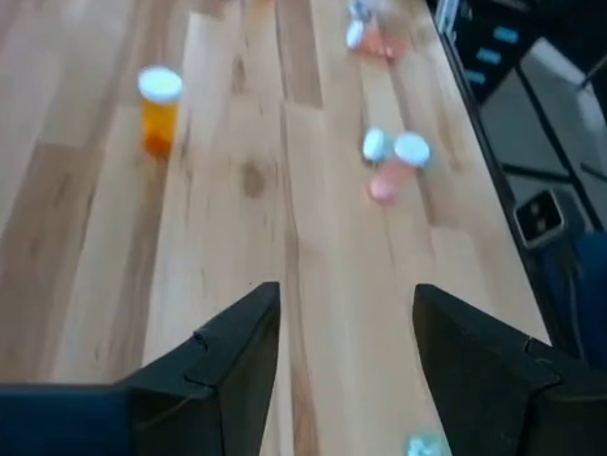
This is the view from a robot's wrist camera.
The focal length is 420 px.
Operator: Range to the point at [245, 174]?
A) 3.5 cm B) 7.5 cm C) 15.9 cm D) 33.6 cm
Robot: D
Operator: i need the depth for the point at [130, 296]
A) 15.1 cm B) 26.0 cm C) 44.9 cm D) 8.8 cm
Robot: B
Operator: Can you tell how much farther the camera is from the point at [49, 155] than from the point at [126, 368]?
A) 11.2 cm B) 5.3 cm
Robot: B
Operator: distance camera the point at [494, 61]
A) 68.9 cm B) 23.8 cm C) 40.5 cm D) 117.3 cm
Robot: A
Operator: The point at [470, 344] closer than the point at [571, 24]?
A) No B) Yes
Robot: B
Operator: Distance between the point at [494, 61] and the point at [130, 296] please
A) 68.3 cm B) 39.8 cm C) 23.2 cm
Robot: A
